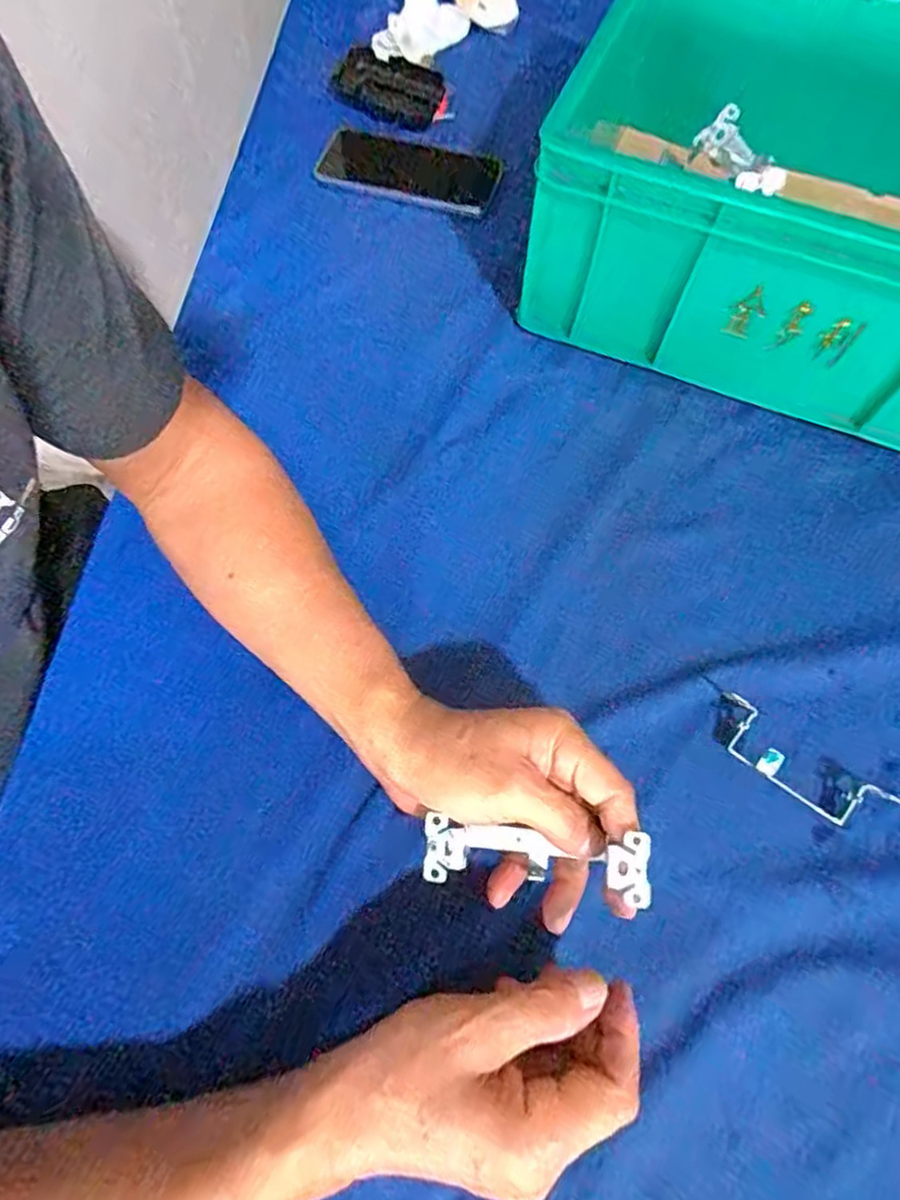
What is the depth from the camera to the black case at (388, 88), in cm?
63.2
